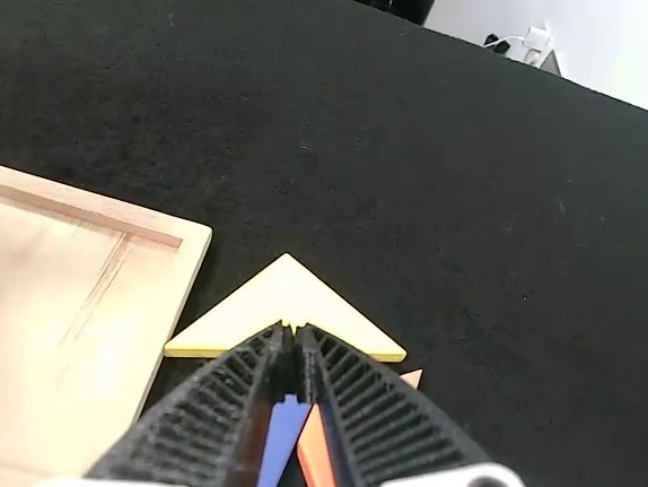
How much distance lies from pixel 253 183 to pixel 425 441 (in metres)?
0.179

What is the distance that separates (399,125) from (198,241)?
0.145 m

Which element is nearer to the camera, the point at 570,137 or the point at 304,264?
the point at 304,264

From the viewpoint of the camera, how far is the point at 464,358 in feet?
0.729

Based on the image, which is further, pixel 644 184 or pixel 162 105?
pixel 644 184

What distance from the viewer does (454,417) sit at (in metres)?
0.206

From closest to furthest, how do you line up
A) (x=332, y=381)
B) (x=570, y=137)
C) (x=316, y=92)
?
1. (x=332, y=381)
2. (x=316, y=92)
3. (x=570, y=137)

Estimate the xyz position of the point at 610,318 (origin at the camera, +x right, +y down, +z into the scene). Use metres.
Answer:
(0.142, 0.037, 0.255)

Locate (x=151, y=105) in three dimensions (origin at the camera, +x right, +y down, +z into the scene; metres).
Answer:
(-0.088, -0.070, 0.263)

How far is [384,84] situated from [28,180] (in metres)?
0.204

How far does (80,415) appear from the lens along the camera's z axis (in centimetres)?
17.4

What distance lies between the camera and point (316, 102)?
0.294m

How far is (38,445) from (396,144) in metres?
0.219

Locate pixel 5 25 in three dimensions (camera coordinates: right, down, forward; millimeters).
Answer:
(-167, -114, 271)

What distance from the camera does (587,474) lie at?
20.5 cm

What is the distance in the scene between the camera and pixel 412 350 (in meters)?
0.218

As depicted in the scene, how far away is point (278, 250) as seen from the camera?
0.231 meters

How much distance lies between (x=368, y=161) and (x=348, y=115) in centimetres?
3.5

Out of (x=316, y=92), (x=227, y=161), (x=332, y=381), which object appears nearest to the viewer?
(x=332, y=381)

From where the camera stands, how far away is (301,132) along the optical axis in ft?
0.911

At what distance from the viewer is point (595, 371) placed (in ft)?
0.769

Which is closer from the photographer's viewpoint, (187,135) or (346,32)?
(187,135)

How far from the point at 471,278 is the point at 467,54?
0.189 meters
